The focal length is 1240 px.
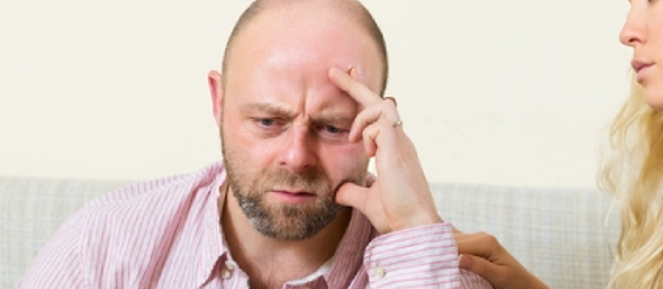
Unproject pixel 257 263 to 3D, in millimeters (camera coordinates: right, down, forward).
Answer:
(-99, 159, 1662)

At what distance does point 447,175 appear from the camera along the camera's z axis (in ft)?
8.18

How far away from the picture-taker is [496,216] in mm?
2177

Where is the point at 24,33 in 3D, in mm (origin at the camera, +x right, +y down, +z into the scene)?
(-632, -229, 2613)

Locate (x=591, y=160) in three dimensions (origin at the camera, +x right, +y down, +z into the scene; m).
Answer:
(0.52, 0.03, 2.44)

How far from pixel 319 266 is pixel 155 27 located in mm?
1071

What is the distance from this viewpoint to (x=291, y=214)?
1.55m

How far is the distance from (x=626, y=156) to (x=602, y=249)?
30 cm

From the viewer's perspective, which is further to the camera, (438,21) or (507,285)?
(438,21)

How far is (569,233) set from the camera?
2.15 metres

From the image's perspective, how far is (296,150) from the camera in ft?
4.96

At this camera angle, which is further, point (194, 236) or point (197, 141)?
point (197, 141)

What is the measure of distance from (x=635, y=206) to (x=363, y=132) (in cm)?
53

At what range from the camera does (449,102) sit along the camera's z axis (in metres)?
2.48

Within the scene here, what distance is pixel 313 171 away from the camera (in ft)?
5.06

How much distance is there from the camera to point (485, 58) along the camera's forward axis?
8.05 ft

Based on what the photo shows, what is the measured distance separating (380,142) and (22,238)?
3.24ft

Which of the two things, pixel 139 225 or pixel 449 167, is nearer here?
pixel 139 225

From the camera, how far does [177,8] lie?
2.56m

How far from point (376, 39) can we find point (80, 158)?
1.20 m

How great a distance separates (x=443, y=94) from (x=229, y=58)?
3.05 ft
